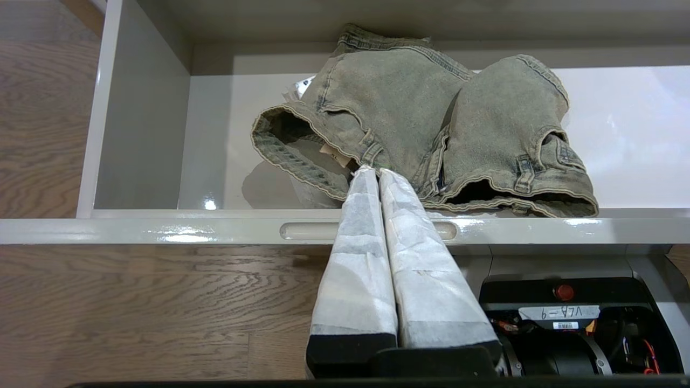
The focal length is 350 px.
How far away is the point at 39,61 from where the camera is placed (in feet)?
3.21

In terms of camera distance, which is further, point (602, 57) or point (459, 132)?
point (602, 57)

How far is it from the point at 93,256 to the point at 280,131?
0.77 m

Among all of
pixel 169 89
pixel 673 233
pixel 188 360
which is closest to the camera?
pixel 673 233

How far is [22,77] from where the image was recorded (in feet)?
3.17

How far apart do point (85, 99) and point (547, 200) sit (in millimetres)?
1129

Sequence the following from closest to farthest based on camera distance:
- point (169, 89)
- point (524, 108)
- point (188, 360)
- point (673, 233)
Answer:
point (673, 233)
point (524, 108)
point (169, 89)
point (188, 360)

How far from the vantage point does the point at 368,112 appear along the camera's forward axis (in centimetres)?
40.3

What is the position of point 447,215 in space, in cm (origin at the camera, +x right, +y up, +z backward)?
(8.6, -1.4, -29.7)

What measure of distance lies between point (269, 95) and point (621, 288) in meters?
0.64

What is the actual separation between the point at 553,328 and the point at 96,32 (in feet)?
4.33

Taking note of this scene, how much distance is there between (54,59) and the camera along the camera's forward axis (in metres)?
0.98

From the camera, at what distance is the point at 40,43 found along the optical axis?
98.9cm

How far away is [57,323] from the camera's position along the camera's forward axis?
2.710 ft

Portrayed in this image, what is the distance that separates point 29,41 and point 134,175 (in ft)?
3.28

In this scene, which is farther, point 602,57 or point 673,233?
point 602,57

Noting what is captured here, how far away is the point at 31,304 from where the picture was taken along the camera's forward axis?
83.9 centimetres

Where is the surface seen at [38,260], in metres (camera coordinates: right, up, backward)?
(-0.761, -0.151, -0.861)

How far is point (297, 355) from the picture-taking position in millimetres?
789

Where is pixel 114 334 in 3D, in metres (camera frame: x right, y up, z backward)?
(-0.541, -0.316, -0.814)

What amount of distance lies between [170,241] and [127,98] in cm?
17.5

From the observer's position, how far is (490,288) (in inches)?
22.75

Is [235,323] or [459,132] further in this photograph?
[235,323]
